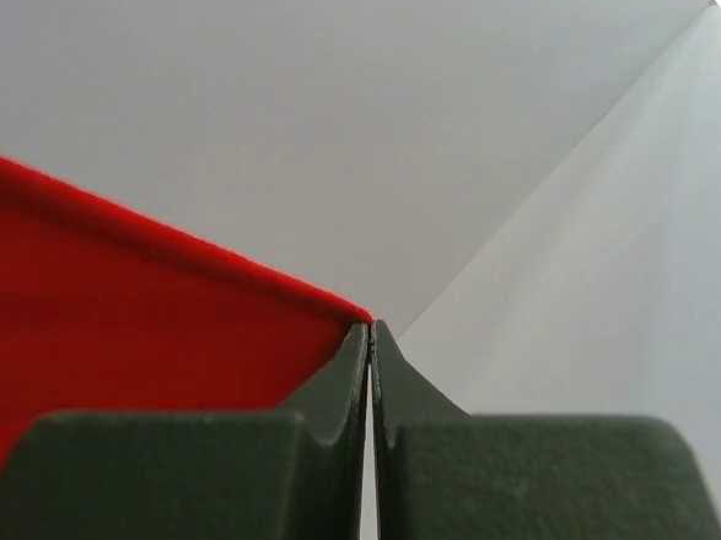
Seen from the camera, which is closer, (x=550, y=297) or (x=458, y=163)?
(x=550, y=297)

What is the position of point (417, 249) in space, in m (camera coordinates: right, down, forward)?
(0.093, -0.033, 0.787)

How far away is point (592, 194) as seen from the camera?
63.8 centimetres

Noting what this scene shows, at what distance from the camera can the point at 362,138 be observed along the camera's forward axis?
709mm

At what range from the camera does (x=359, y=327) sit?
137 mm

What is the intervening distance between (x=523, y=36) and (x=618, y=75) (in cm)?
15.3

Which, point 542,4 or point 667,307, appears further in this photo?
point 542,4

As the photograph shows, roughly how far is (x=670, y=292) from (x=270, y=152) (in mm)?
540

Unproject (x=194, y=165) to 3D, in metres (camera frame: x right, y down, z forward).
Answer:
(-0.246, -0.156, 0.722)

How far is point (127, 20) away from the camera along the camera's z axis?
63.9 cm

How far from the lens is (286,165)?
0.723 meters

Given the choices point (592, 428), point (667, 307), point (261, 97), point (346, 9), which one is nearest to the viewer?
point (592, 428)

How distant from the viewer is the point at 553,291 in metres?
0.586

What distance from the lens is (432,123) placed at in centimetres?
70.2

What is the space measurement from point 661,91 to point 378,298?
0.516m

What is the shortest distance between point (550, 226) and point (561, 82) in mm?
210

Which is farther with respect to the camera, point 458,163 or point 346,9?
point 458,163

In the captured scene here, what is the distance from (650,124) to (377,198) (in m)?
0.388

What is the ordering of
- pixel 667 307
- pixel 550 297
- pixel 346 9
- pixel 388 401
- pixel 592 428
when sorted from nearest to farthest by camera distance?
1. pixel 592 428
2. pixel 388 401
3. pixel 667 307
4. pixel 550 297
5. pixel 346 9

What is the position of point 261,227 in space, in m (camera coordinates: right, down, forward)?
(-0.156, -0.067, 0.765)

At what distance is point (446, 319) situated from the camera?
0.751 metres

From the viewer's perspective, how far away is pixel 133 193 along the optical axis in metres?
0.739

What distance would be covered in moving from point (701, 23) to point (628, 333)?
0.514 metres
